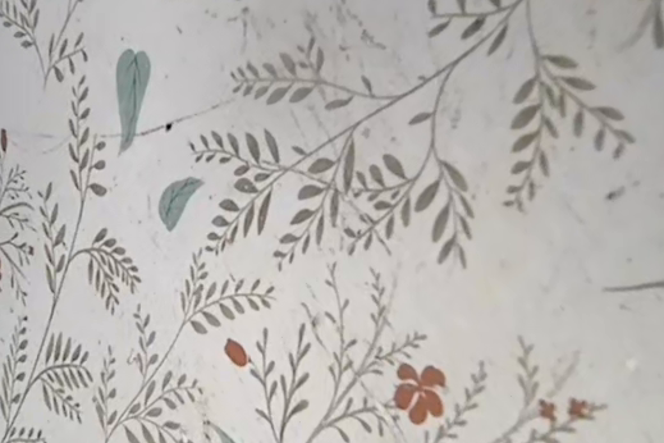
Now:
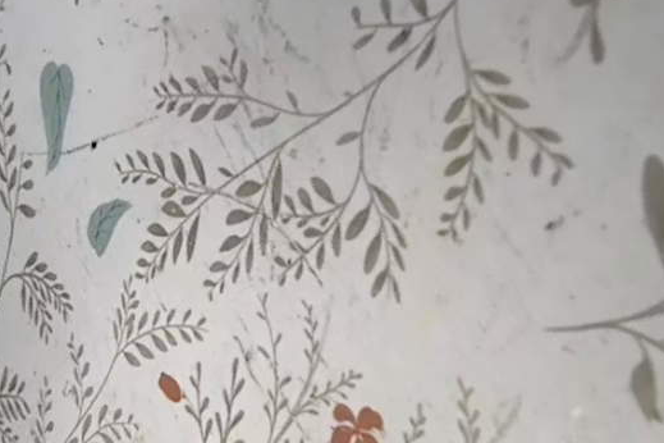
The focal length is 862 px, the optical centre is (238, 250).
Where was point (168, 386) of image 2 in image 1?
[234, 351]
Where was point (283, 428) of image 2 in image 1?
[347, 387]
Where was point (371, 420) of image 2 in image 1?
[434, 378]
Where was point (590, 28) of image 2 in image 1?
[653, 18]
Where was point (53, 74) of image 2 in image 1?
[129, 61]
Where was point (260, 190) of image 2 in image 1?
[332, 166]
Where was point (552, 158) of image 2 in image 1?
[614, 134]
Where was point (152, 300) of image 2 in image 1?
[221, 271]
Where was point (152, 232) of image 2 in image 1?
[224, 207]
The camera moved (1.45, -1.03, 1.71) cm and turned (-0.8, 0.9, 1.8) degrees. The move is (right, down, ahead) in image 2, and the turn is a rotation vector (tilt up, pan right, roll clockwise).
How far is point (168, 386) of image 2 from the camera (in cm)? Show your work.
In image 1: (234, 351)
Lens distortion: small, but non-square pixels can throw off triangulation
Depth ≈ 23.3 cm
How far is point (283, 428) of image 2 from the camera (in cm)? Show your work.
In image 1: (347, 387)
Lens distortion: small, but non-square pixels can throw off triangulation
Depth ≈ 20.1 cm
